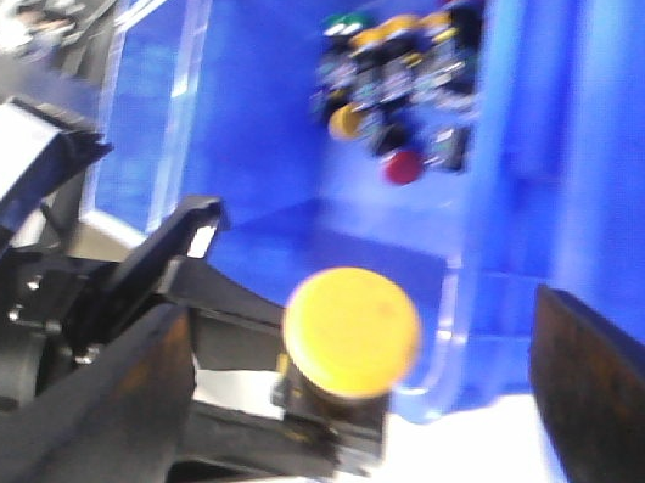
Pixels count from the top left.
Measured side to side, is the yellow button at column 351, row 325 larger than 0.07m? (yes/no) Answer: no
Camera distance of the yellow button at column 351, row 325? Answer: 16.4cm from the camera.
